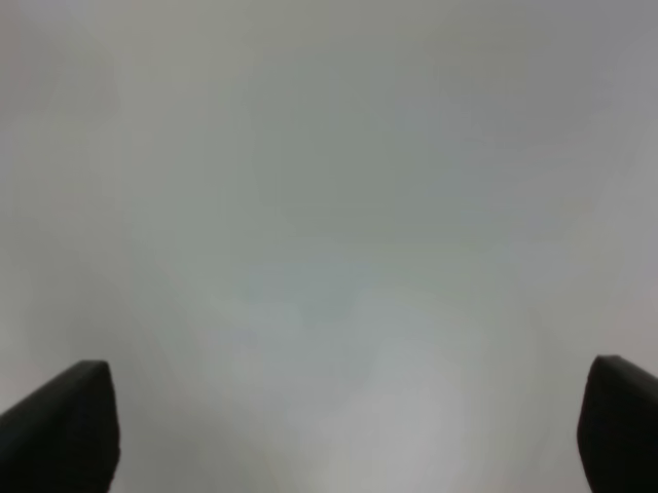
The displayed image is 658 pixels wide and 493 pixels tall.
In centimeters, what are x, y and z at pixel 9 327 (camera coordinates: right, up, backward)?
(-14.9, -3.5, -28.8)

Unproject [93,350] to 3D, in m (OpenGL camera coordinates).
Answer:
(-0.114, -0.047, -0.295)

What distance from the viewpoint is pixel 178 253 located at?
28.0 centimetres

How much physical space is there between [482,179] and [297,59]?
0.311 feet

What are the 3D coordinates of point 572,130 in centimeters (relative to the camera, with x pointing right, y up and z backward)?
(10.1, 5.1, -26.8)

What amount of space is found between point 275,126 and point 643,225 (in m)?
0.171

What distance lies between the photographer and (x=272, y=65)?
253mm

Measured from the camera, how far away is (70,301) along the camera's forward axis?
0.285 meters

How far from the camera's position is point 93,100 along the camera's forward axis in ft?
0.836

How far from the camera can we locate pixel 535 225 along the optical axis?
28.3 cm

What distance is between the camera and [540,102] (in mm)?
264

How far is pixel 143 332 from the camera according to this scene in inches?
11.47

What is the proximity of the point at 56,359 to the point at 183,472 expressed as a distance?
3.38 inches

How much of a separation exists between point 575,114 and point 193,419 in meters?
0.226

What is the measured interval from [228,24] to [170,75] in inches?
1.24

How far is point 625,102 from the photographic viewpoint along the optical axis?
0.263m

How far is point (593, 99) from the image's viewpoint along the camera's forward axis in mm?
264

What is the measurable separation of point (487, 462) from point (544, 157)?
16.1cm
